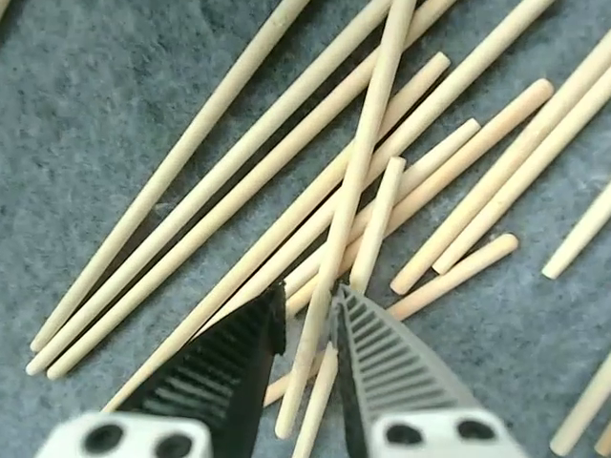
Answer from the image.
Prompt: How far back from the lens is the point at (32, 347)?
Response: 16.0 cm.

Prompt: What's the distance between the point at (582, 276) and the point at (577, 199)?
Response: 2.3 cm.

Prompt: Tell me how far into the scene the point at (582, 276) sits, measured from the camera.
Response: 12.6 cm.

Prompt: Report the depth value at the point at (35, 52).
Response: 13.4 cm.

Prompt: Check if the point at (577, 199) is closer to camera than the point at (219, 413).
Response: No.

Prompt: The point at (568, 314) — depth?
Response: 12.9 cm.

